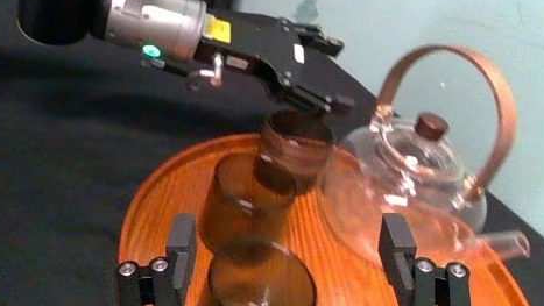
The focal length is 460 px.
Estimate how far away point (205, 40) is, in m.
0.40
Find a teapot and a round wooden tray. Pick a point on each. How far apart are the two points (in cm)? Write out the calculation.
Teapot: pixel (395, 164), depth ≈ 38.3 cm
Round wooden tray: pixel (354, 292), depth ≈ 35.6 cm
Gap in the image plane ≈ 10.3 cm
Depth gap = 38.3 − 35.6 = 2.7 cm
Total distance = √(gap in the image plane² + depth gap²) = √(10.3² + 2.7²) = 10.6 cm
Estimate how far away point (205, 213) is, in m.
0.36
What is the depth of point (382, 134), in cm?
40.7
